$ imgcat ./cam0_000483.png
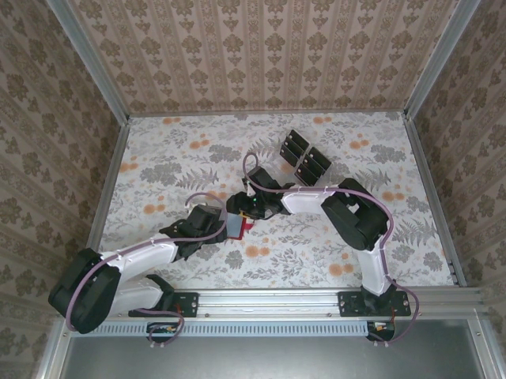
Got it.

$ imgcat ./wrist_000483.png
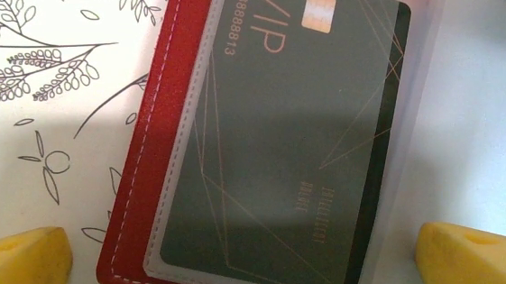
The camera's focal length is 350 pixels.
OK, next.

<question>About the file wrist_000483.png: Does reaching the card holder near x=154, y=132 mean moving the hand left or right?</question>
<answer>left</answer>
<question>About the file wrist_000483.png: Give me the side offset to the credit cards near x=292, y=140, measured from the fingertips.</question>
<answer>right 0.5 in</answer>
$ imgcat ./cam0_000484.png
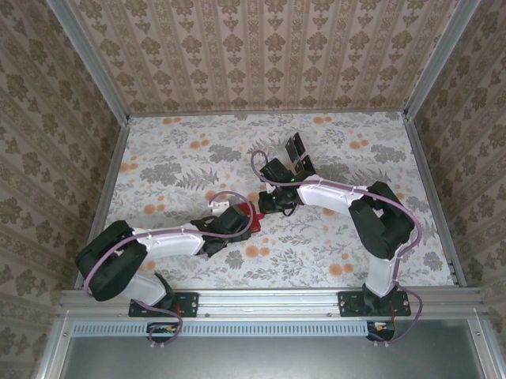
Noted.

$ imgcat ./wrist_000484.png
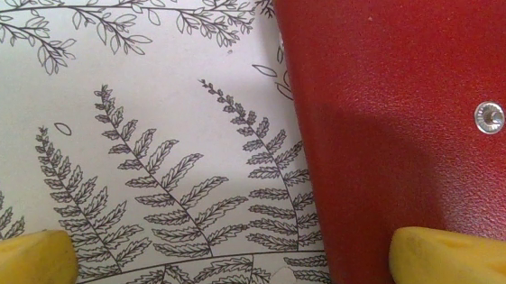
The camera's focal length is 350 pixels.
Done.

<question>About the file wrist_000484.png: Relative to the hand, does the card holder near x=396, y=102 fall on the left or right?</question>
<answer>right</answer>
